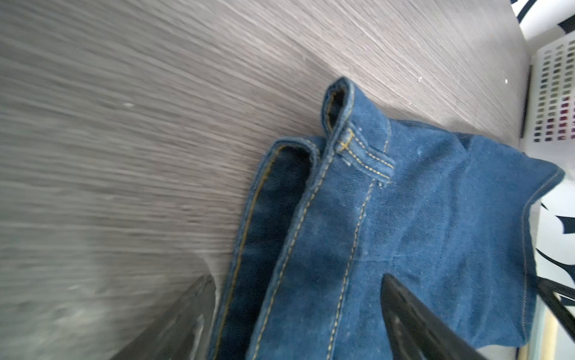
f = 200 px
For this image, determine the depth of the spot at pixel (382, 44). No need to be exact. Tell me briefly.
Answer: Estimated at 16 cm.
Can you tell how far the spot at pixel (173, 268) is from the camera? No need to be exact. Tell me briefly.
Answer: 9 cm.
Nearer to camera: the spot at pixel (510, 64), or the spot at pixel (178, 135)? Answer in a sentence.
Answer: The spot at pixel (178, 135) is closer.
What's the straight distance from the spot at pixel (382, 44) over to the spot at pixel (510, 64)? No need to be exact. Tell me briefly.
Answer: About 34 cm apart.
